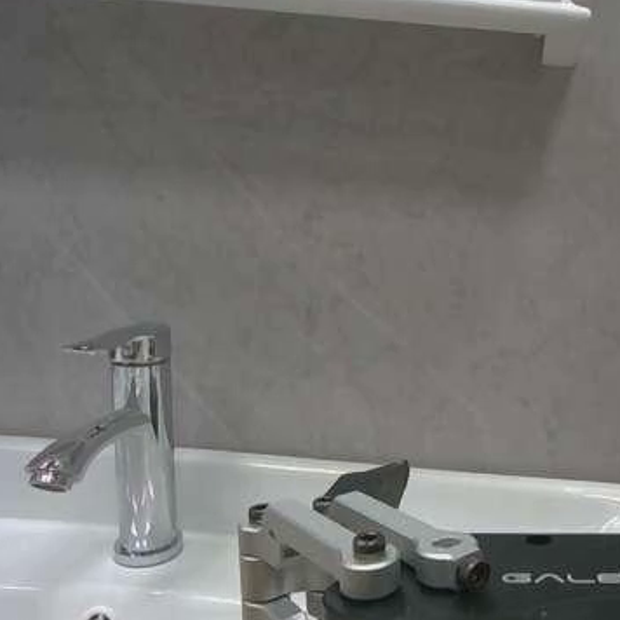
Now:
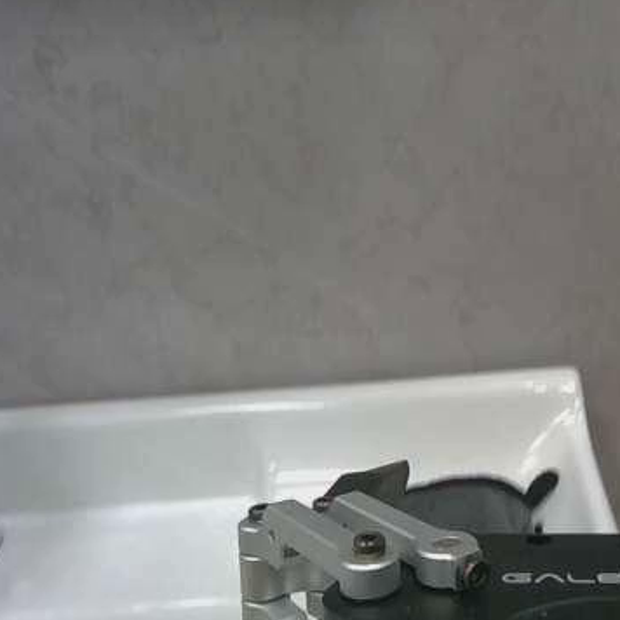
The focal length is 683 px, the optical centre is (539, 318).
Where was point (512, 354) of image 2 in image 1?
[583, 469]
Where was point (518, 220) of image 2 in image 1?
[602, 365]
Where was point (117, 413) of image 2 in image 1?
[285, 464]
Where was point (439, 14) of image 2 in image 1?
[568, 218]
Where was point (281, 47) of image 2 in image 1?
[459, 226]
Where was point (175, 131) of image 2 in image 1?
[377, 270]
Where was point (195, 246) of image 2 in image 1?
[369, 350]
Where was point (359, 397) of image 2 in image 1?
[463, 482]
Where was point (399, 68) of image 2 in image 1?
[535, 249]
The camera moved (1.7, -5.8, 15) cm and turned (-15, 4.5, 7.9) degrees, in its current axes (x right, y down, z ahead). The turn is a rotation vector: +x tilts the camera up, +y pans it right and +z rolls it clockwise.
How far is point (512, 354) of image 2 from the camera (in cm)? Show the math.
Same point in image 1: (583, 469)
Lens distortion: small
Without the rotation = (583, 469) rotated by (15, -4.5, -7.9) degrees = (536, 284)
Parallax in y = 284 − 354 = -70 px
Pixels from centre = 284 − 318 = -34 px
Depth = (focal length × move down − pixels from centre × move ahead) / parallax = (683 × (-5.8) − (-34) × 15) / (-70) = (-3961.4 − (-510)) / (-70) = -3451.4 / (-70) = 49.3 cm
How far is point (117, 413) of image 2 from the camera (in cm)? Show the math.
Same point in image 1: (285, 464)
Lens distortion: small
Without the rotation = (285, 464) rotated by (15, -4.5, -7.9) degrees = (241, 322)
Parallax in x = 241 − 117 = 124 px
Pixels from centre = 241 − 539 = -298 px
Depth = (focal length × move right − pixels from centre × move ahead) / parallax = (683 × 1.7 − (-298) × 15) / 124 = (1161.1 − (-4470)) / 124 = 5631.1 / 124 = 45.4 cm
